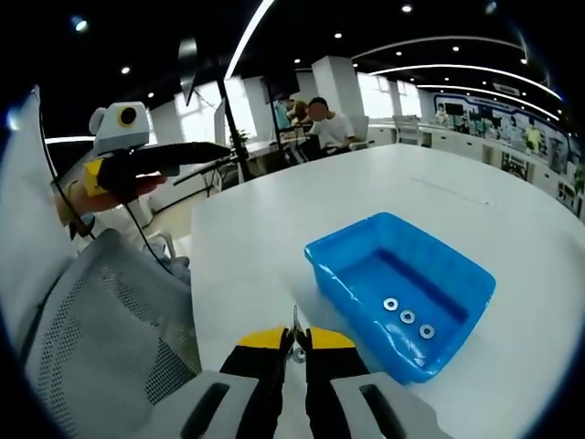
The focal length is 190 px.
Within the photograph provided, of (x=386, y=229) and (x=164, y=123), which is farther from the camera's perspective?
(x=164, y=123)

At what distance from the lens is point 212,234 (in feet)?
1.28

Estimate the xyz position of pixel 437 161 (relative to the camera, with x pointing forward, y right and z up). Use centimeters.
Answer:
(57.0, 56.4, 29.0)

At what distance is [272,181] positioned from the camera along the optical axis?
631mm

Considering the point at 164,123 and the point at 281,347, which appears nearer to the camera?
the point at 281,347

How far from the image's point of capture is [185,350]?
16.8 cm

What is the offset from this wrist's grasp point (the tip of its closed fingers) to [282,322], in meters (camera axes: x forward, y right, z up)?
(0.060, -0.016, -0.029)

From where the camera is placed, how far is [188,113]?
3028mm

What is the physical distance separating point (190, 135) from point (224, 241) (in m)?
4.14

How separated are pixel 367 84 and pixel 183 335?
589.3 cm

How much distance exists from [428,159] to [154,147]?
0.85m

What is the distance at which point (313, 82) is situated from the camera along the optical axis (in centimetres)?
366.3

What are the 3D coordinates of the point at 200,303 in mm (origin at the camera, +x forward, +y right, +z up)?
(225, -126, -92)

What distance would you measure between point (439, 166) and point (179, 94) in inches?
180.29

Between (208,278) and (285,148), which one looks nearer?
(208,278)

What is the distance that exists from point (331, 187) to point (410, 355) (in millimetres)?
420

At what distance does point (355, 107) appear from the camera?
330.5cm

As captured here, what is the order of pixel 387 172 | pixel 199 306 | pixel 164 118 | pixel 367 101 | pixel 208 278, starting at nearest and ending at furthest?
pixel 199 306
pixel 208 278
pixel 387 172
pixel 164 118
pixel 367 101

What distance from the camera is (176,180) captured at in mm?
643

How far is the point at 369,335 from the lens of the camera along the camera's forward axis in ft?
0.42

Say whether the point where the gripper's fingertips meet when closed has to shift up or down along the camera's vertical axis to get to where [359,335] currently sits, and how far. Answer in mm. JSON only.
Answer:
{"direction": "down", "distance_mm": 28}

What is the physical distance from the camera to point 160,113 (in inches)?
107.03

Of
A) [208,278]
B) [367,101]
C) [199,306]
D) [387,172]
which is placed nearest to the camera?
[199,306]

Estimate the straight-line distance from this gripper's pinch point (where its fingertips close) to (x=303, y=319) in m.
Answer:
0.06

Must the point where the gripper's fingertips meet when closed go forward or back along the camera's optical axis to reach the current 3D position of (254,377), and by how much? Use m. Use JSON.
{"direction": "back", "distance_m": 0.071}

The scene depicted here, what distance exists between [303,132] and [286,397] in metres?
2.43

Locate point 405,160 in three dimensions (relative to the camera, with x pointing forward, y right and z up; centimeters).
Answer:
(60.9, 42.0, 28.2)
